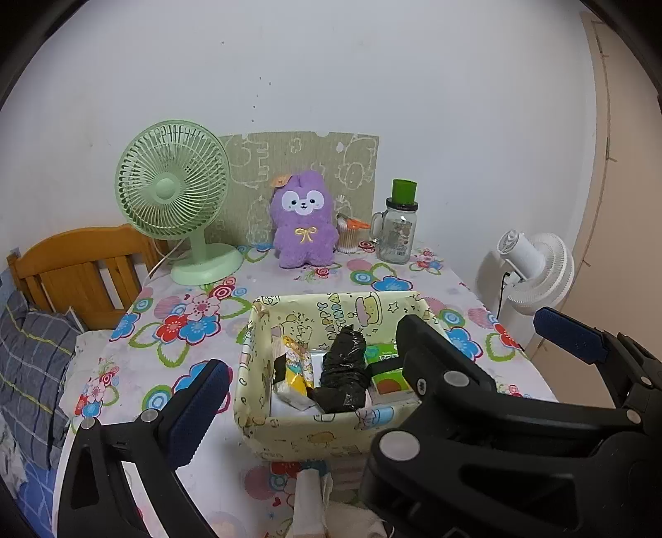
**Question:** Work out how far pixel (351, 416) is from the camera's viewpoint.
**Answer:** About 16 centimetres

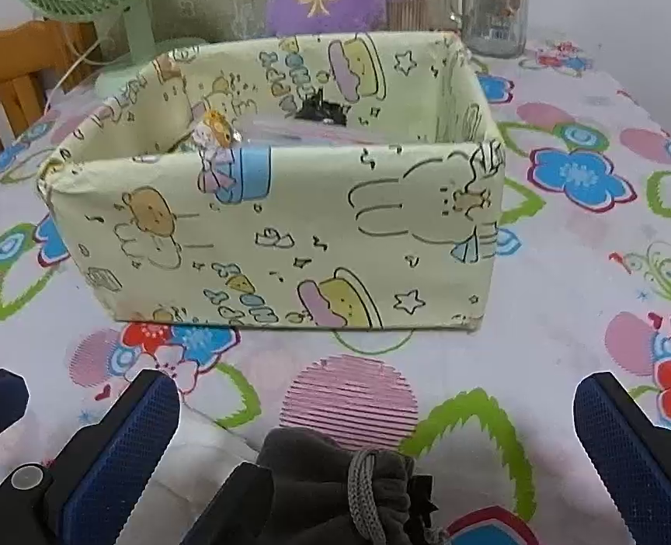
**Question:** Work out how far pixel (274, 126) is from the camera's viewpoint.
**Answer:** About 22 centimetres

